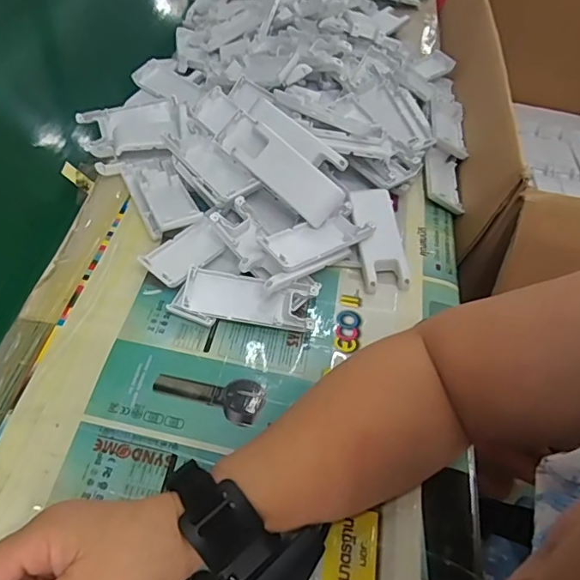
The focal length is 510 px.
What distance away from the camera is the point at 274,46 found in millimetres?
552

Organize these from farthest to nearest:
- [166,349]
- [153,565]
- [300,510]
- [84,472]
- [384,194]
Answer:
[384,194] > [166,349] > [84,472] > [300,510] > [153,565]

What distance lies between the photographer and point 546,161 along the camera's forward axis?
0.808 metres

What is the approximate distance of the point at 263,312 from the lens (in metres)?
0.401

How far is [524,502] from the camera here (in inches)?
18.37

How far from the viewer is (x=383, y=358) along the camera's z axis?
332 millimetres

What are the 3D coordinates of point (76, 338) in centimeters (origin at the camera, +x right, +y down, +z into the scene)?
(-16.2, 3.7, 37.3)

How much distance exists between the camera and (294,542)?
285mm

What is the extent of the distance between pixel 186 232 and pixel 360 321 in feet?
0.549

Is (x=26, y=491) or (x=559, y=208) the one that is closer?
(x=26, y=491)

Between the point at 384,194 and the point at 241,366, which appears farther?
the point at 384,194

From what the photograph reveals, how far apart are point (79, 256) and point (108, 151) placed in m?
0.135

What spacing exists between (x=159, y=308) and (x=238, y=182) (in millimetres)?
134

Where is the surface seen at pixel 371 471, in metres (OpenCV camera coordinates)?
(0.048, 0.107, 0.299)

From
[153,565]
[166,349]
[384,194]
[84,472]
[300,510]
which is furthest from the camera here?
[384,194]

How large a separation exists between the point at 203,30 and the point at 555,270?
0.494 meters

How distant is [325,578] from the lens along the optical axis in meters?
0.302

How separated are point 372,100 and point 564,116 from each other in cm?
53.5

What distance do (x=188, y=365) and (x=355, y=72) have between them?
14.93 inches

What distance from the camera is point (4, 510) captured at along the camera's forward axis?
298 mm

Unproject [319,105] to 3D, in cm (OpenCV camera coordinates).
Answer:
(2.9, -18.6, 51.7)

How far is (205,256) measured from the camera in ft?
1.396

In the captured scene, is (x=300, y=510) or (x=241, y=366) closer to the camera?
(x=300, y=510)
